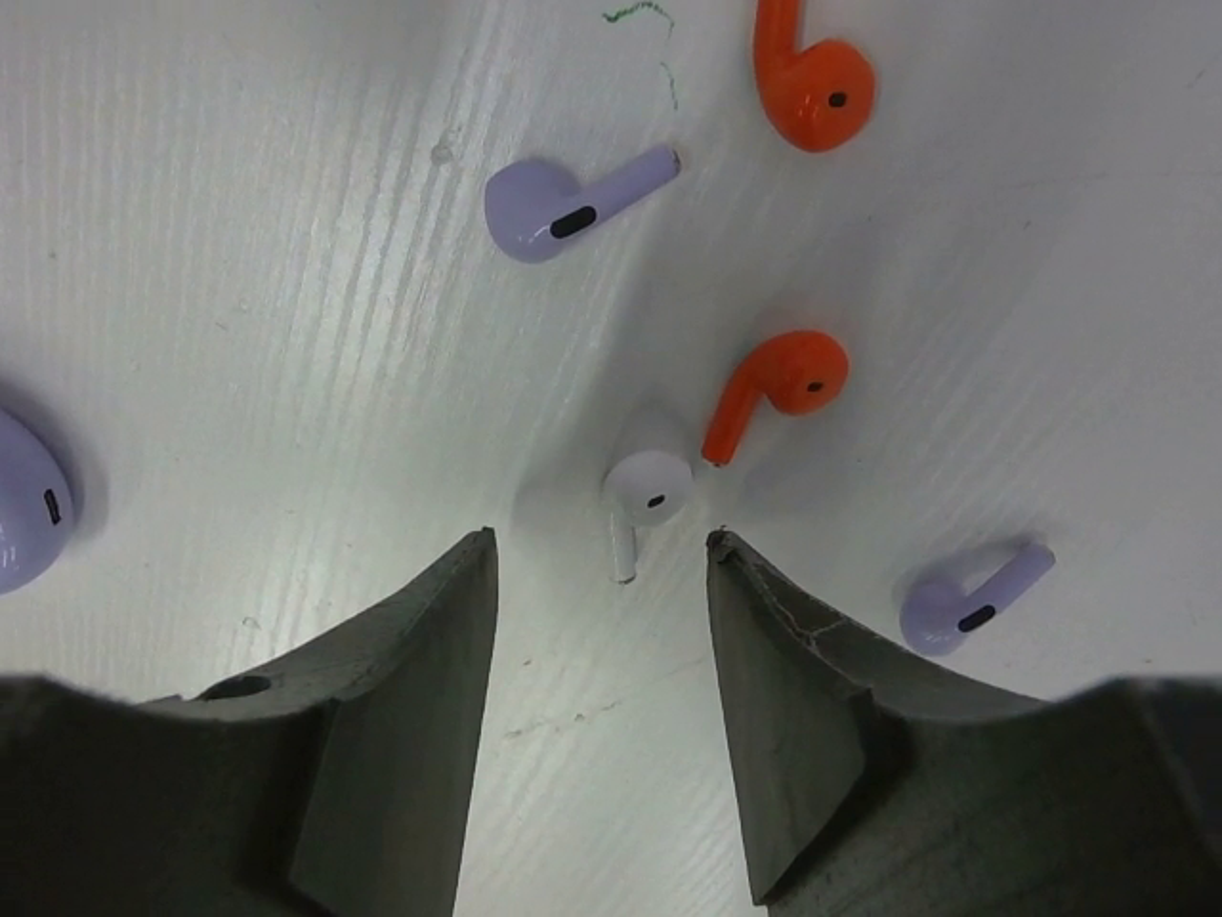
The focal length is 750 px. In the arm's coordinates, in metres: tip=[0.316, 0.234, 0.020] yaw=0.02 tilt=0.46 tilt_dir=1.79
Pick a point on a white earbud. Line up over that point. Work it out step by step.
White earbud: pixel (646, 486)
Going straight down, the gripper lands at: (606, 520)
Gap right in the picture ~ 0.008 m
Gap up in the picture ~ 0.010 m
Picture right, in the arm's axes = (cos(yaw), sin(yaw)) = (cos(0.02), sin(0.02)) = (1.000, 0.020)
Picture up, in the arm's axes = (-sin(yaw), cos(yaw)) = (-0.020, 1.000)
Move = gap right * picture right + gap up * picture up = 0.008 * (1.000, 0.020) + 0.010 * (-0.020, 1.000) = (0.008, 0.010) m
New position = tip + move = (0.316, 0.234) + (0.008, 0.010) = (0.324, 0.244) m
Distance to move = sqrt(0.008**2 + 0.010**2) = 0.013 m
Lined up already (within 0.02 m)? 0.013 < 0.02, so yes
